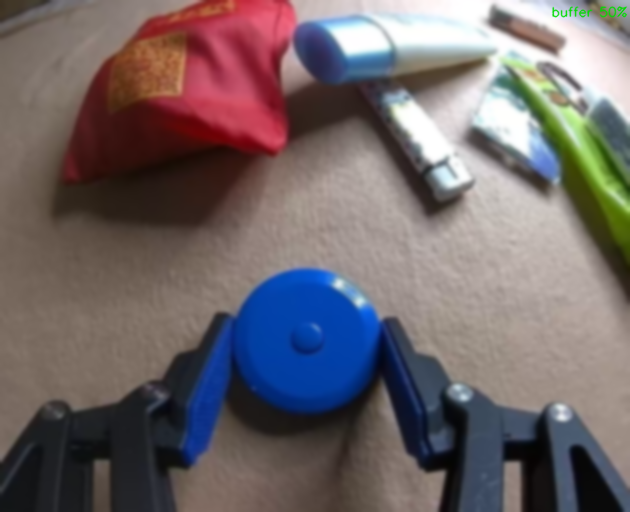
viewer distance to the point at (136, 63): 12 centimetres.
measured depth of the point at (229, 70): 13 centimetres.
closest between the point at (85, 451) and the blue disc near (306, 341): The point at (85, 451).
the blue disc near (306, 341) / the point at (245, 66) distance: 11 centimetres.
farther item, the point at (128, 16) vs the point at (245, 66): The point at (128, 16).
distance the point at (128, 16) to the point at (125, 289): 22 centimetres.
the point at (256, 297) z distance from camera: 12 centimetres.
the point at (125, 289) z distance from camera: 13 centimetres.
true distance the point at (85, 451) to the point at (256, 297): 7 centimetres.
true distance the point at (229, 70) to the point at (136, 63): 4 centimetres.
